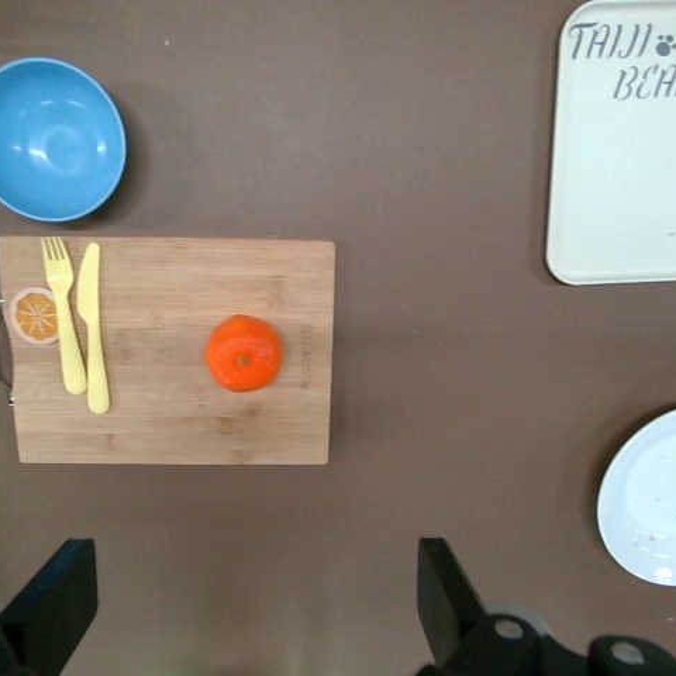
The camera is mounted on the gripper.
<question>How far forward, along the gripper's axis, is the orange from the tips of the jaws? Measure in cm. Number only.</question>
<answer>34.0</answer>
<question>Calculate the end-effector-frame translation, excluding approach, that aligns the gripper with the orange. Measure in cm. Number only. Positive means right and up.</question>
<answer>-3.5, +2.6</answer>
